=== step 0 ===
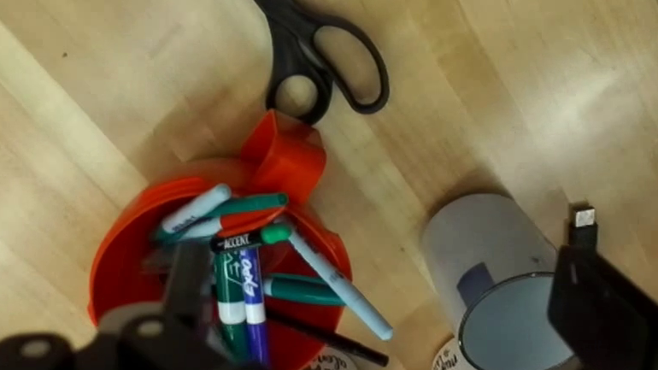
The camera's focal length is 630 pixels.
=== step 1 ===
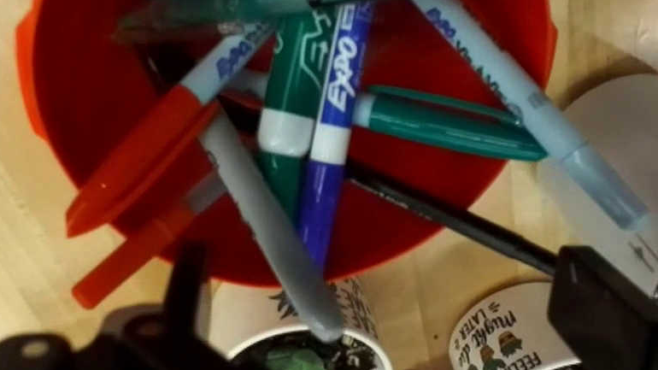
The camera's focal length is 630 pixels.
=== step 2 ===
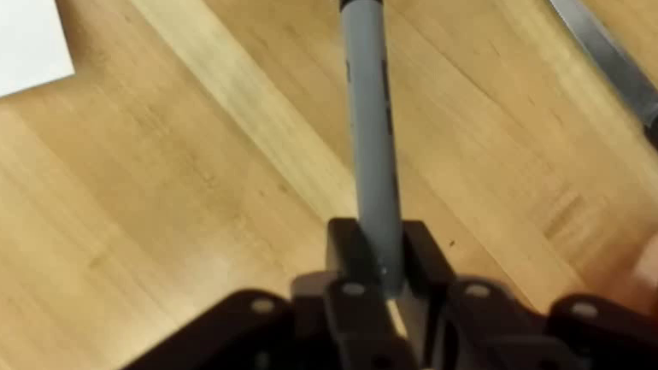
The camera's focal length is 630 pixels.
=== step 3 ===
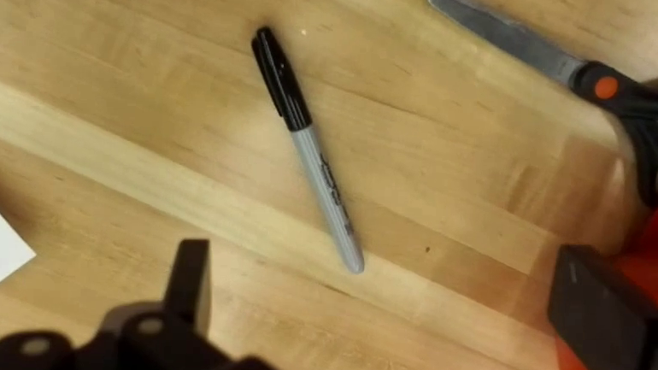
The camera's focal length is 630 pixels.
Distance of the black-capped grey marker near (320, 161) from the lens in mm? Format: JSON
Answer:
{"value_mm": 315}
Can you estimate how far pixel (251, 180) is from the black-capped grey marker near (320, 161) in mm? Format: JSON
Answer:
{"value_mm": 38}
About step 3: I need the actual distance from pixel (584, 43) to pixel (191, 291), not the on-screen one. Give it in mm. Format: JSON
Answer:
{"value_mm": 269}
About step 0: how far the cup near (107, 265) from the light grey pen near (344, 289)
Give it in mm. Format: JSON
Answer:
{"value_mm": 132}
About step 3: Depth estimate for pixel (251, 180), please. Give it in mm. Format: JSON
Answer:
{"value_mm": 323}
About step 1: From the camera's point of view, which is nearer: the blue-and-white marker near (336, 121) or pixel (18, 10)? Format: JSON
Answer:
{"value": "blue-and-white marker near (336, 121)"}
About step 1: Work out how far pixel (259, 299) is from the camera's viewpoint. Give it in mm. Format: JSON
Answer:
{"value_mm": 270}
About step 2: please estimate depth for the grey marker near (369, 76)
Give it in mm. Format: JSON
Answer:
{"value_mm": 166}
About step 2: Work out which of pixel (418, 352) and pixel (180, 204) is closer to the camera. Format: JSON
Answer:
{"value": "pixel (418, 352)"}
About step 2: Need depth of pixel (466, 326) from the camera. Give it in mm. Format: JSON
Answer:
{"value_mm": 120}
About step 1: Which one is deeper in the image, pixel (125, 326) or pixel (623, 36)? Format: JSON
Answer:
{"value": "pixel (623, 36)"}
